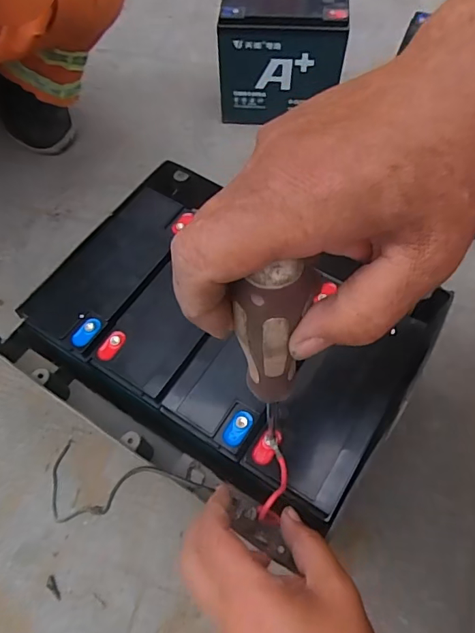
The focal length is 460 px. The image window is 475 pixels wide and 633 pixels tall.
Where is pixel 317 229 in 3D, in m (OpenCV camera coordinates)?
(0.025, -0.028, 0.146)

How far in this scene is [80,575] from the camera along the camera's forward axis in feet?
1.55

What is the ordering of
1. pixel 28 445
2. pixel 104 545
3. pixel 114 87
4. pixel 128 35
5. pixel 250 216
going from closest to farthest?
1. pixel 250 216
2. pixel 104 545
3. pixel 28 445
4. pixel 114 87
5. pixel 128 35

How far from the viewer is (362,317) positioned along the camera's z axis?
0.17 meters

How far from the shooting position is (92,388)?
0.44 meters

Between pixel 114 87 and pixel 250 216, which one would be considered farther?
pixel 114 87

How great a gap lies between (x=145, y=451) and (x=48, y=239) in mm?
412

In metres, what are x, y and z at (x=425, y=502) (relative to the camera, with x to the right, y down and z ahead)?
(0.205, 0.203, 0.510)

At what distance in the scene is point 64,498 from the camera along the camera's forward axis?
502 mm

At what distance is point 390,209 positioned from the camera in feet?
0.48

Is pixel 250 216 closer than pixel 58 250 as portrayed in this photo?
Yes

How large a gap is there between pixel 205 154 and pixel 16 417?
0.51 m

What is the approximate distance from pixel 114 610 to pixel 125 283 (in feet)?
1.08

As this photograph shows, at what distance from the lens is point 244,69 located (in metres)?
0.72

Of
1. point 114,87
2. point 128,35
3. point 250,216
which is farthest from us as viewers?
point 128,35

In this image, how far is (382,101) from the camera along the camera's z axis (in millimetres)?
159

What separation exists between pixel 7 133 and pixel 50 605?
0.72 m

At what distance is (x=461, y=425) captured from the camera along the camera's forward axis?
1.799 feet

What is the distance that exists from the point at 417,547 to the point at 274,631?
0.31 m

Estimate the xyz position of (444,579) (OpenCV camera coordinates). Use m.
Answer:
(0.211, 0.268, 0.477)

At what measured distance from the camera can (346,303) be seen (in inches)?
6.56

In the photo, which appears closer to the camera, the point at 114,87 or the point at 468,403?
the point at 468,403

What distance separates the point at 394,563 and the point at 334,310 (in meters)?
0.43
